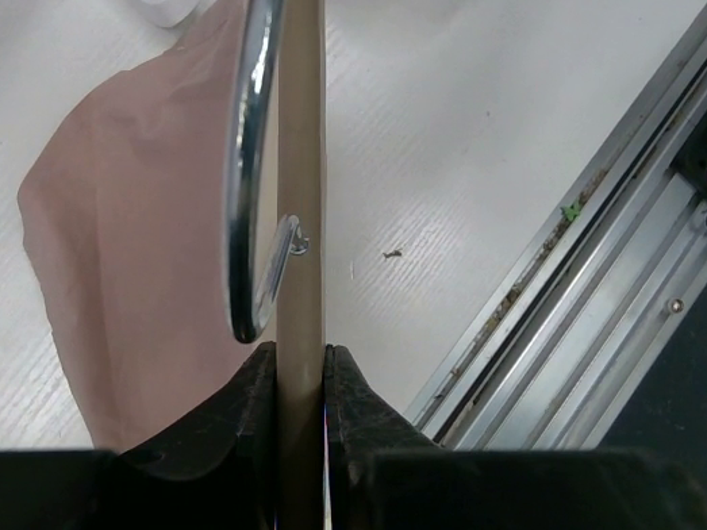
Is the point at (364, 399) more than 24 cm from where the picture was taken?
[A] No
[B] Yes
A

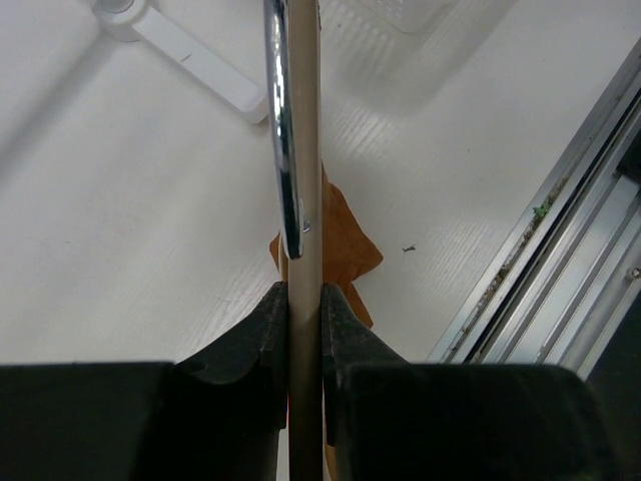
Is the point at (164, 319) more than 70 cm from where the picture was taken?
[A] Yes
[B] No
B

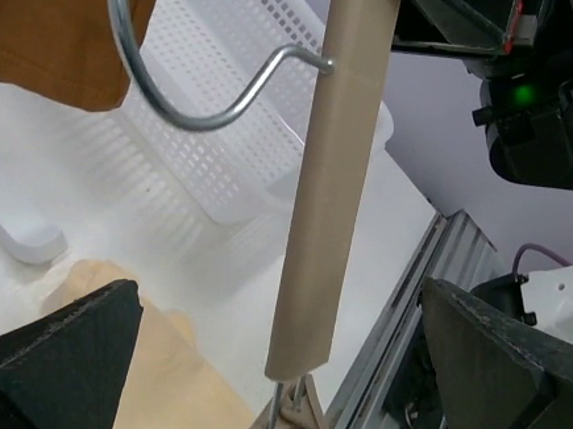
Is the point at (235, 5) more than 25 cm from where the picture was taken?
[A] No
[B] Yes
B

